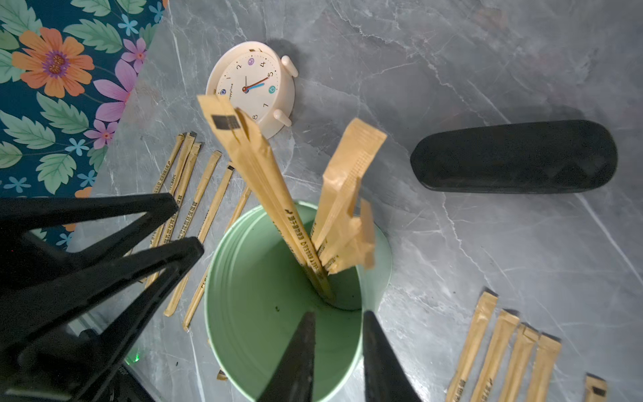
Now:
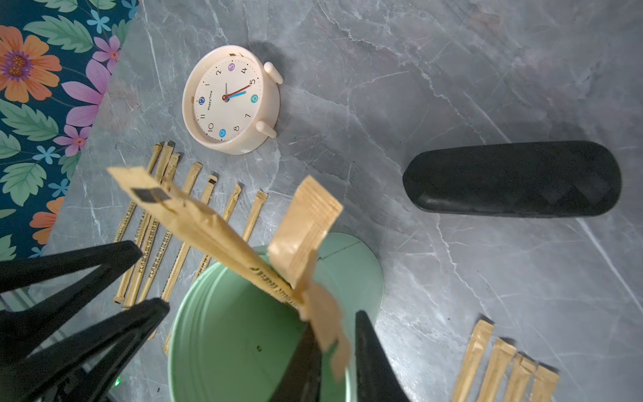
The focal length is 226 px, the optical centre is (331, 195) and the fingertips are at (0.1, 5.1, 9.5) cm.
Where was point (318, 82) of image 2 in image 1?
[331, 74]
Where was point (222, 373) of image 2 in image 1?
[247, 319]
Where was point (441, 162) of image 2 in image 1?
[447, 143]
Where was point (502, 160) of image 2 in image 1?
[506, 140]
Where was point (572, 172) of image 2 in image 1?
[570, 148]
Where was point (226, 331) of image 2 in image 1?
[250, 285]
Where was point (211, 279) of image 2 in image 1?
[244, 226]
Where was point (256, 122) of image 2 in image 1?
[274, 111]
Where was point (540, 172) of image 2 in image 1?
[540, 148]
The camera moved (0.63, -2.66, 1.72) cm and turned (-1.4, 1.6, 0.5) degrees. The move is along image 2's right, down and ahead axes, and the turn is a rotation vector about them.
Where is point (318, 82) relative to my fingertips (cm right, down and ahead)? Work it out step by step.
Match in image 1: (331, 74)
Lens distortion: small, but non-square pixels can throw off triangulation
Depth ≈ 28.7 cm
Right of the camera ≈ -1.6 cm
Down from the camera ≈ -13.5 cm
From the fingertips = (right, down, depth) − fingertips = (-1.6, -13.5, 28.7) − (0.1, 5.1, 9.5) = (-1.7, -18.6, 19.2) cm
Between the fingers? no
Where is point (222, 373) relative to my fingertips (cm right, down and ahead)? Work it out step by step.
Match in image 1: (247, 319)
Lens distortion: small
Corrected for the turn = (247, 319) rotated by (1.4, -1.6, -0.5) degrees = (242, 314)
Shift in y = 314 − 373 = -59 px
Pixels from centre = 314 − 195 = 119 px
Depth = (focal length × move down − pixels from centre × move ahead) ÷ shift = (226 × (-2.66) − 119 × 1.72) ÷ (-59) = (-601.16 − 204.68) ÷ (-59) = -805.84 ÷ (-59) = 13.7 cm
Right of the camera ≈ -6.7 cm
Down from the camera ≈ 10.1 cm
From the fingertips = (right, down, depth) − fingertips = (-6.7, 10.1, 13.7) − (0.1, 5.1, 9.5) = (-6.8, 5.0, 4.2) cm
Between the fingers? no
